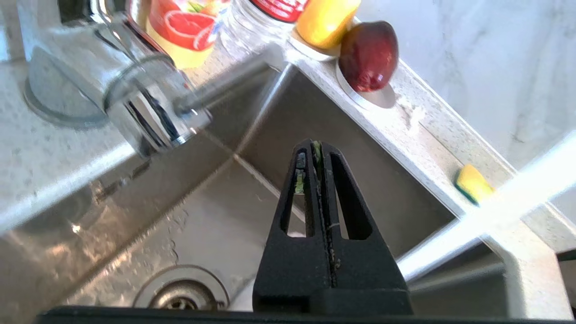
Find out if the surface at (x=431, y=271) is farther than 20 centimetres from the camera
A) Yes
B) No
A
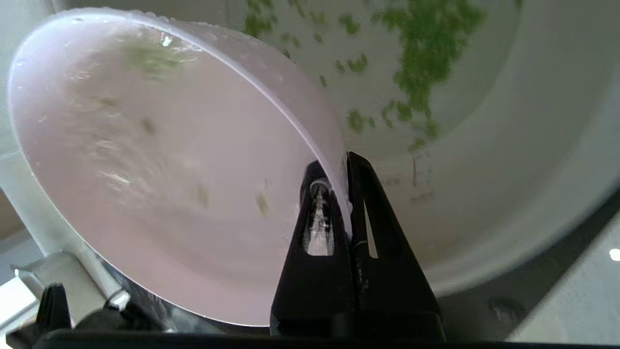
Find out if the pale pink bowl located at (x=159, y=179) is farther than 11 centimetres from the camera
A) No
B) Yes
B
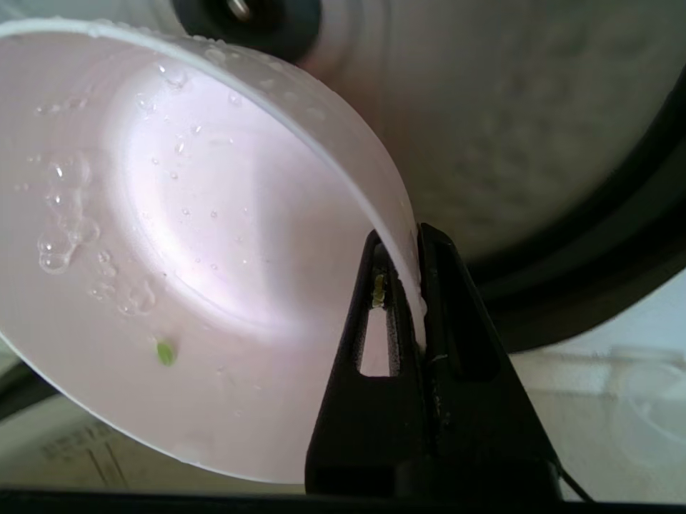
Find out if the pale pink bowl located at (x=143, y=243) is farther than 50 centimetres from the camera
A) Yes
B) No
B
